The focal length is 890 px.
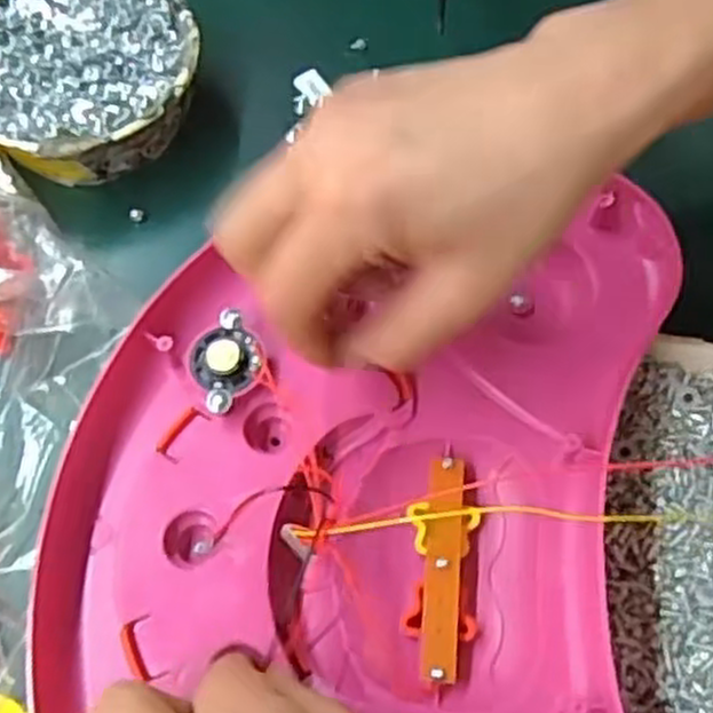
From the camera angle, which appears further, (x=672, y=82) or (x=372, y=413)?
(x=372, y=413)

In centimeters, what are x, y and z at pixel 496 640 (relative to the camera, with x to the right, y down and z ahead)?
(5.0, 10.2, 32.6)

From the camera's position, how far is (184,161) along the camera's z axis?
17.22 inches

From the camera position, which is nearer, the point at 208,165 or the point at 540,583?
the point at 540,583

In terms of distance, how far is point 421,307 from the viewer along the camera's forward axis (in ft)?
0.932

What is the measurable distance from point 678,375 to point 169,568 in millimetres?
220

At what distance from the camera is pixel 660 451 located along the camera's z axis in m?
0.367

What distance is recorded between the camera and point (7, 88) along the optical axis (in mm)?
417

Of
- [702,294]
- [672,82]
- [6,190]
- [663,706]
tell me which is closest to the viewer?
[672,82]

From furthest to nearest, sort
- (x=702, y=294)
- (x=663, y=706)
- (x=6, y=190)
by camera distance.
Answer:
(x=702, y=294), (x=6, y=190), (x=663, y=706)

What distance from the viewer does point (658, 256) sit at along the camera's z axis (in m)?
0.367

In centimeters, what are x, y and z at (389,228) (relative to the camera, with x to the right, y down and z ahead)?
(1.0, -3.7, 25.7)

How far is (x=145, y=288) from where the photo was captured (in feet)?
1.419

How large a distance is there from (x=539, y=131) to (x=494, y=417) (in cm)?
12.8

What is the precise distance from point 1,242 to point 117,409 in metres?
0.107

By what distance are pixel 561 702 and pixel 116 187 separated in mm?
301

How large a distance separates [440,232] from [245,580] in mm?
147

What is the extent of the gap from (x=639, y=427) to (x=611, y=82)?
0.161 meters

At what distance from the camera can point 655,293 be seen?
36.4cm

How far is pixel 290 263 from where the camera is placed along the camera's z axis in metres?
0.270

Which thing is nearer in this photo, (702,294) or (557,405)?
(557,405)

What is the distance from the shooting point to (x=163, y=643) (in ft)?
1.040

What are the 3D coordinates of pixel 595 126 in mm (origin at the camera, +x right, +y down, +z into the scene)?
(70, -67, 260)
